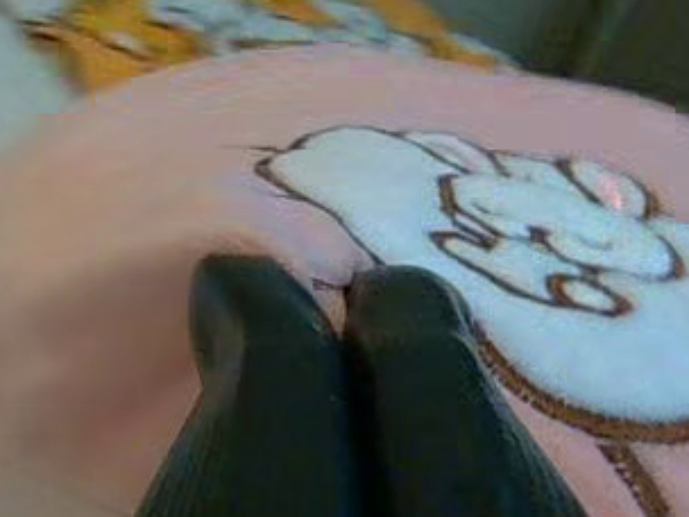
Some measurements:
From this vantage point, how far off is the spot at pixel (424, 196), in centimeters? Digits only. 17.2
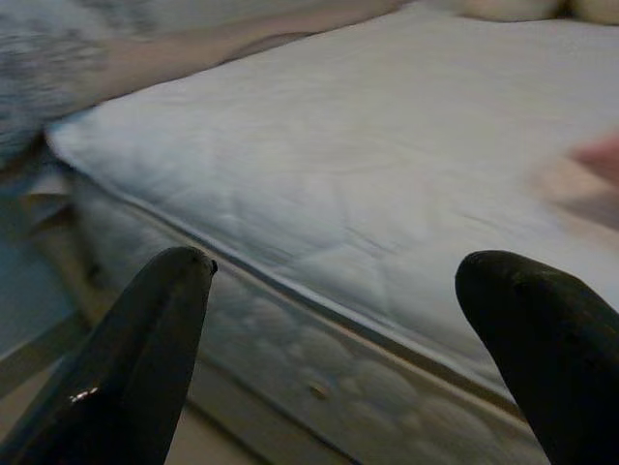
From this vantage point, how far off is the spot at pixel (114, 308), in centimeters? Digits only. 7.1
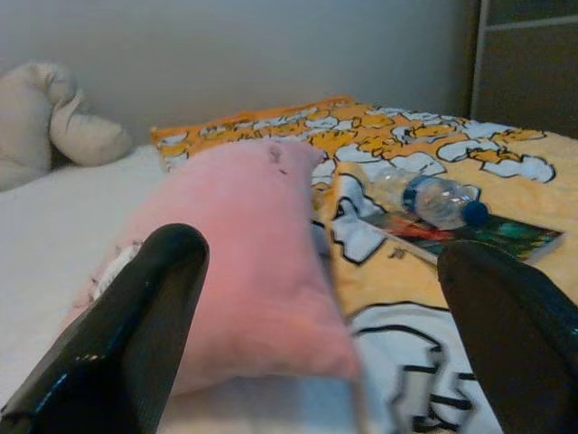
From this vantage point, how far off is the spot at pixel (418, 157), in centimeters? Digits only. 78.5
